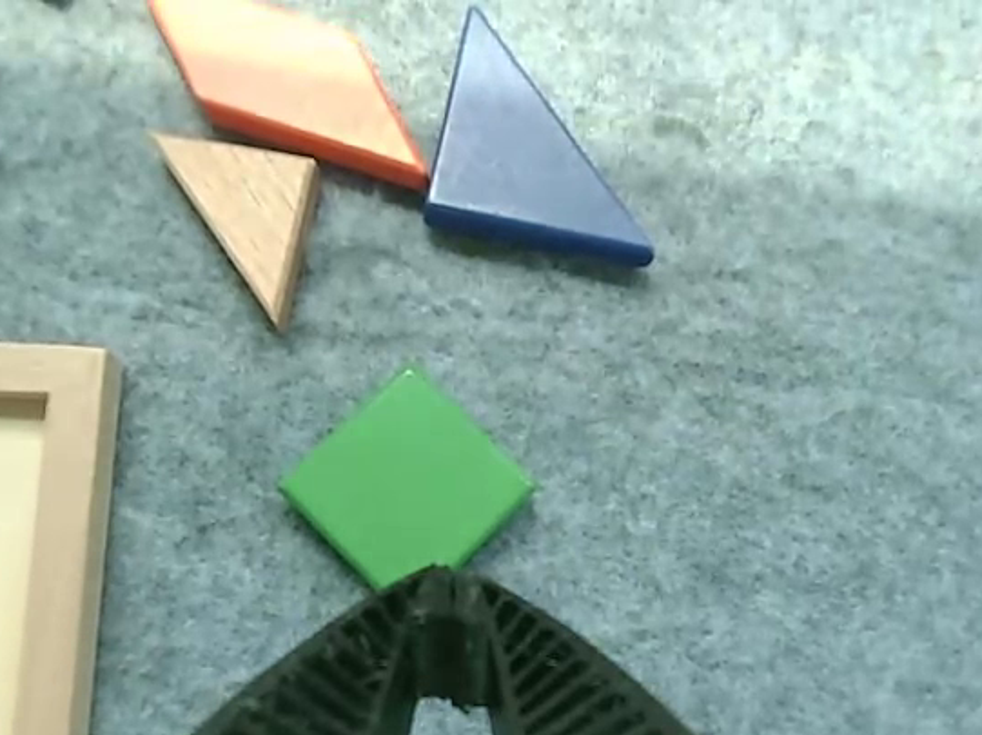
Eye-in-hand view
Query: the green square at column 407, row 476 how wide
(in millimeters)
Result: 35 mm
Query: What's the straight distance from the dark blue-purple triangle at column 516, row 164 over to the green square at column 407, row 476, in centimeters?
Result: 6.8 cm
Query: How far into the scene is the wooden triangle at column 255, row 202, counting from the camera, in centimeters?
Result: 16.4 cm
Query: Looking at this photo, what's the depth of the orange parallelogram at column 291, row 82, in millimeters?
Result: 169 mm
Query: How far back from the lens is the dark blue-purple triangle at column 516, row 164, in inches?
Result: 6.6 in
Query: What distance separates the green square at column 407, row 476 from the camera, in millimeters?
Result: 157 mm
